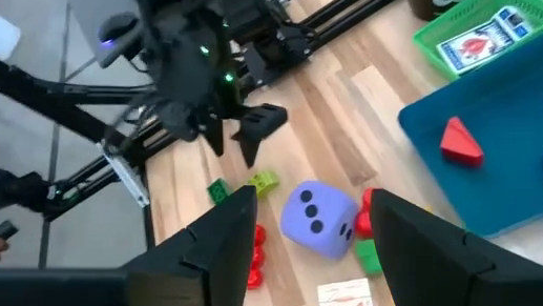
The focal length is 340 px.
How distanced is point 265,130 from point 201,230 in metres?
0.32

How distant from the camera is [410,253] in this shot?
79 millimetres

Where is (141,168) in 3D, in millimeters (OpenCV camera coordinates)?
(-278, 33, 736)

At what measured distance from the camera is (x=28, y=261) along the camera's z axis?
217.7 centimetres

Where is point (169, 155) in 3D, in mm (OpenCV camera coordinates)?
(-212, 4, 718)

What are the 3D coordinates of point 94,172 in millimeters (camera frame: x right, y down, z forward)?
(-408, 45, 795)

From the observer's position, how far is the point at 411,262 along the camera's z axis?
7.8 centimetres

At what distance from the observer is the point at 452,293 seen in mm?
63

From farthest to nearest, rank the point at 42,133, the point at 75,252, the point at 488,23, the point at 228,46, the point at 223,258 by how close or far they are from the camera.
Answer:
the point at 42,133 → the point at 75,252 → the point at 488,23 → the point at 228,46 → the point at 223,258

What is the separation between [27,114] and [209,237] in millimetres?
3761

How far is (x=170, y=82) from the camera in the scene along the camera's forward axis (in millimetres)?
335

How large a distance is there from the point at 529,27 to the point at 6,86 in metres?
0.76

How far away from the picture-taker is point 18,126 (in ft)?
10.12

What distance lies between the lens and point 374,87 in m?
0.56

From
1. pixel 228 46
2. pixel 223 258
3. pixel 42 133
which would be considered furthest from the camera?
pixel 42 133

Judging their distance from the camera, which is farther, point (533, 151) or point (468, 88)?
point (468, 88)

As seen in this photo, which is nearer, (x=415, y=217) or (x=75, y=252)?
(x=415, y=217)

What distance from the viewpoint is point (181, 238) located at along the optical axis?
0.234 feet

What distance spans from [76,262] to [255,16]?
1975mm

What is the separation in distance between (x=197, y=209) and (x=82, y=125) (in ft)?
0.85

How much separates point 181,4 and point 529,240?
46.1 cm

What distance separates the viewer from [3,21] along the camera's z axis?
3700 mm
